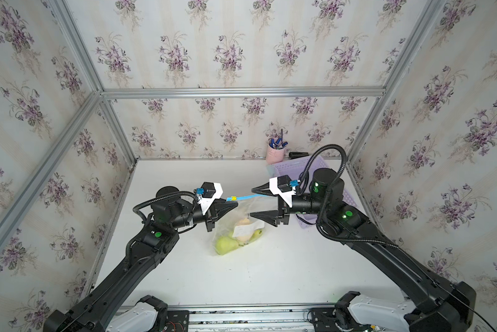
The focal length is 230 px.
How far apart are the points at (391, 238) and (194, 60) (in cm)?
109.7
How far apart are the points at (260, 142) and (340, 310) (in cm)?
79.6
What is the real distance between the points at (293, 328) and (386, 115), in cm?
93.3
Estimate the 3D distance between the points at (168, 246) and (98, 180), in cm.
62.3
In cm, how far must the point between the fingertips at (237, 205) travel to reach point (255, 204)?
6.6
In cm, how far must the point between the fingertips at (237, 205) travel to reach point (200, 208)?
10.9
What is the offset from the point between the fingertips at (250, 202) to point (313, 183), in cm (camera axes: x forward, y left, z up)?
-8.2, -14.4, 5.3
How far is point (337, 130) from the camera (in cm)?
115.8
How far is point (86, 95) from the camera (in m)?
0.892
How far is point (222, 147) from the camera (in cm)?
121.5
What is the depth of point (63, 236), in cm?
77.9
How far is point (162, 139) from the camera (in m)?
1.170
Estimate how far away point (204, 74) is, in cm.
93.3
